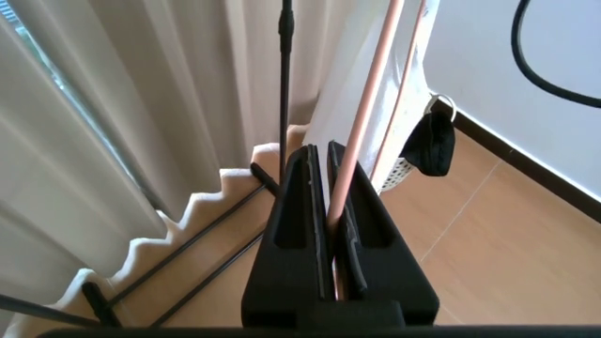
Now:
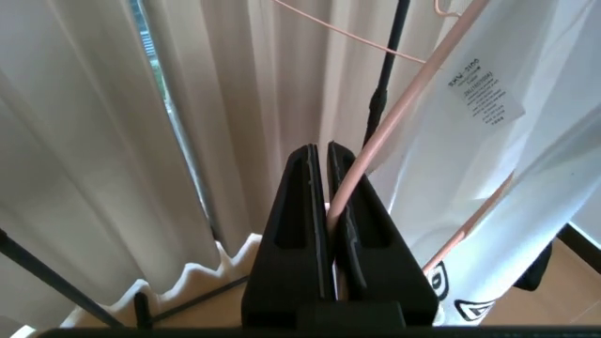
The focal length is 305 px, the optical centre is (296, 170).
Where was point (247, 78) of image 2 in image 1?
[138, 21]
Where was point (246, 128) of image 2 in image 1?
[153, 81]
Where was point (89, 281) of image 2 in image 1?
[20, 288]
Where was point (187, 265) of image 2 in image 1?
[132, 241]
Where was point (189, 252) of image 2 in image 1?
[130, 228]
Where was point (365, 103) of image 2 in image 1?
[274, 29]
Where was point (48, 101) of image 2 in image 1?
out of view
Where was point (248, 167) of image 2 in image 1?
[168, 124]
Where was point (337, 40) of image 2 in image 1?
out of view
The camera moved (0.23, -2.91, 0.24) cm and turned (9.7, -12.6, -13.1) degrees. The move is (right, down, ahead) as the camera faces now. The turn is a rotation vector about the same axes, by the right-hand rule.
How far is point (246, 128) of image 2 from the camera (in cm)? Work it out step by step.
Match in image 1: (153, 81)
Lens distortion: small
Without the rotation = (153, 81) rotated by (-9.7, 12.6, 13.1) degrees = (247, 119)
Disparity in y = 119 - 128 = -9 px, too small to triangulate
Depth: about 89.8 cm
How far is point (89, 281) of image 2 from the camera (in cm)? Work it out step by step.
Match in image 1: (20, 288)
Lens distortion: small
Without the rotation = (20, 288) rotated by (-9.7, 12.6, 13.1) degrees = (90, 272)
Disparity in y = 272 - 281 = -9 px, too small to triangulate
Depth: about 101.4 cm
